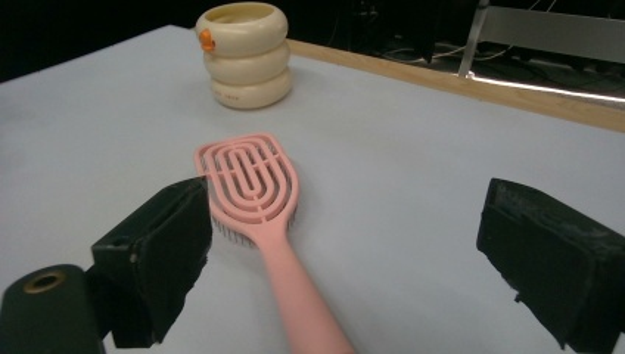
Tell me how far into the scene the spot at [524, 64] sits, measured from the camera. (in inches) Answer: 71.9
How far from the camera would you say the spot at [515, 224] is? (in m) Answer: 0.078
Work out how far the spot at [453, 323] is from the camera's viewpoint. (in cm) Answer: 19.4
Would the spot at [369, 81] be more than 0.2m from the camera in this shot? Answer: yes
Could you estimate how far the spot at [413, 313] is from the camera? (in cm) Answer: 19.9
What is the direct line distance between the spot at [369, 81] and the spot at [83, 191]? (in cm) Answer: 35.0
